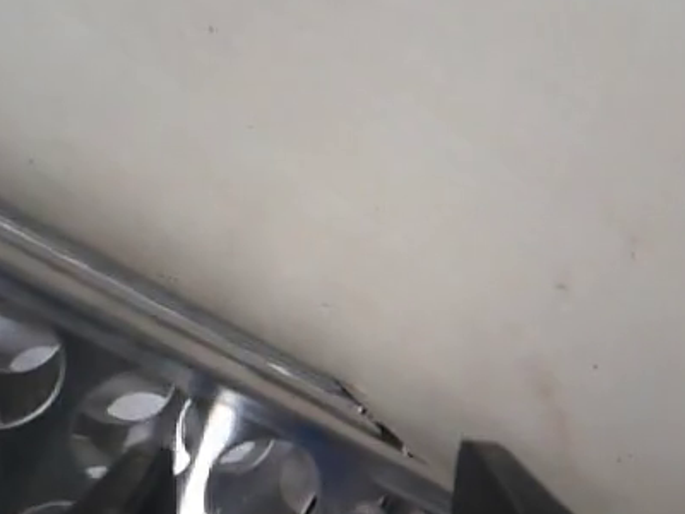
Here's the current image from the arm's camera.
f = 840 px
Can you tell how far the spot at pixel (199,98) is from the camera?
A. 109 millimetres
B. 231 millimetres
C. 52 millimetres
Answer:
B
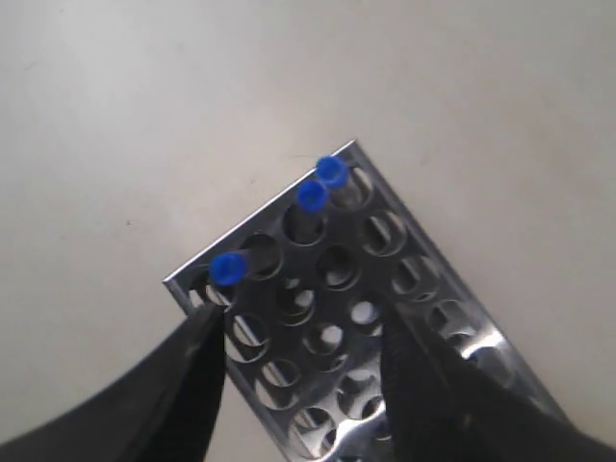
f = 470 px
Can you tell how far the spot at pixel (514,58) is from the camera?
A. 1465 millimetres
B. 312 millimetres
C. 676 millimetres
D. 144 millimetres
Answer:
B
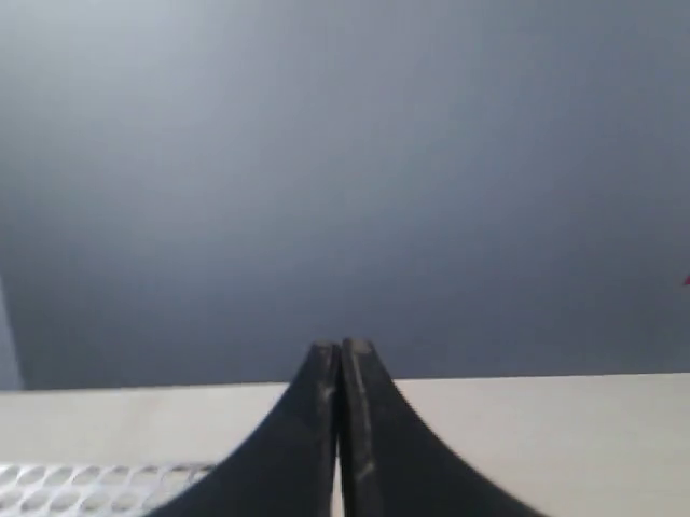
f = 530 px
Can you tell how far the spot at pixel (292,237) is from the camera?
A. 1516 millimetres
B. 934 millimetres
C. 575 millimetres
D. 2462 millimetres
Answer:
B
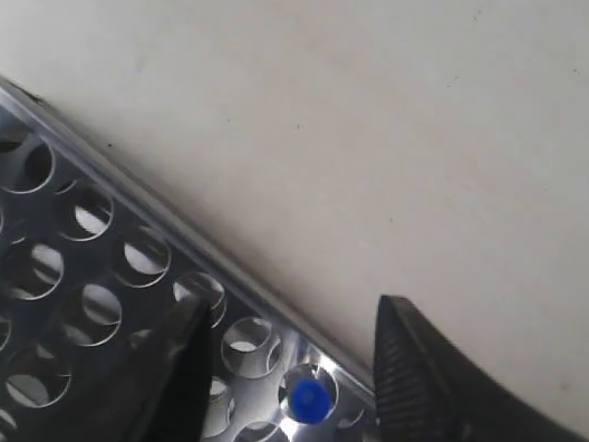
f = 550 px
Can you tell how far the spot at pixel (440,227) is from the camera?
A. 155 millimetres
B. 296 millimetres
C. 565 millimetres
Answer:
B
